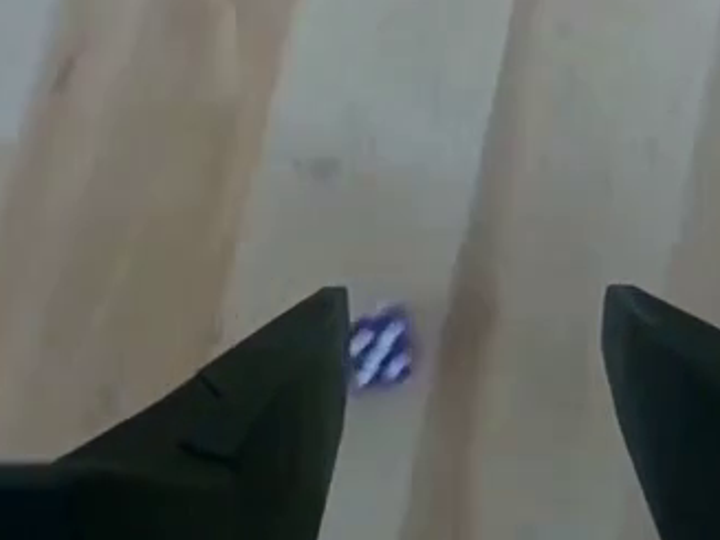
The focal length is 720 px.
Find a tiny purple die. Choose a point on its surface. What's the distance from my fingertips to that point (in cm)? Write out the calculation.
Where the fingertips would meet: at (483, 311), depth ~ 11.0 cm
Tiny purple die: at (382, 349), depth ~ 13.5 cm
Ahead = object depth - fingertip depth = 13.5 - 11.0 = 2.5 cm
Right of the fingertips ~ -1.7 cm
Down from the fingertips ~ 1.2 cm
Total distance = sqrt(ahead**2 + right**2 + down**2) = sqrt(2.5**2 + (-1.7)**2 + 1.2**2) = 3.3 cm
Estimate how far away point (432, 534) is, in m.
0.144
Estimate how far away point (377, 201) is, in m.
0.143
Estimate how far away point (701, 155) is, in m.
0.154
